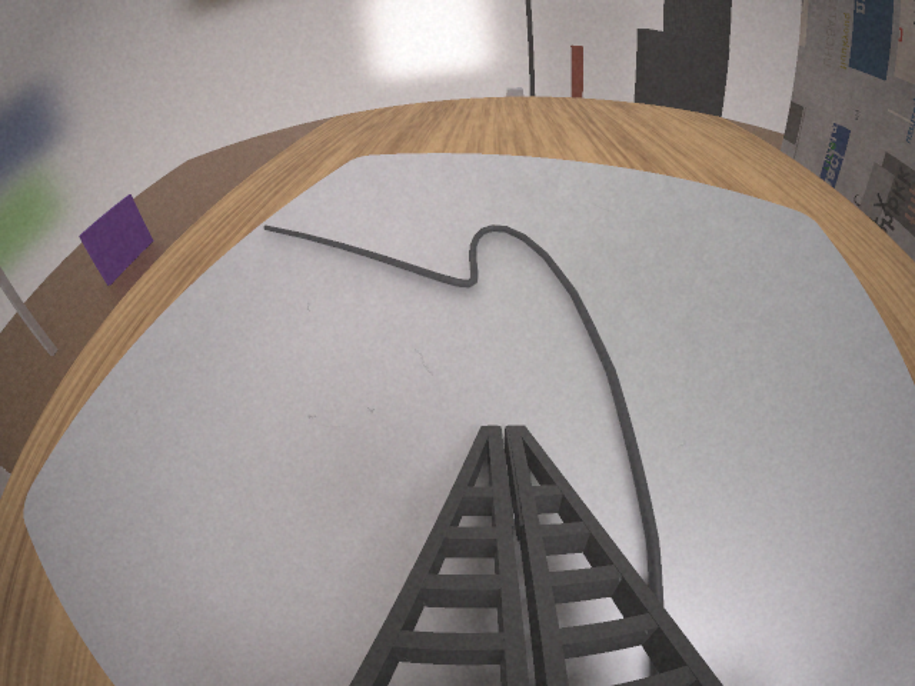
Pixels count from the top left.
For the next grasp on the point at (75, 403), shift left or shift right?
left
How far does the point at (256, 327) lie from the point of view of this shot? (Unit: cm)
roughly 13.3 centimeters
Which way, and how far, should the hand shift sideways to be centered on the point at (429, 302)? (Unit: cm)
left by 2.2 centimeters
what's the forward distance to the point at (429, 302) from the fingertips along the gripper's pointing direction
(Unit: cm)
roughly 5.3 centimeters
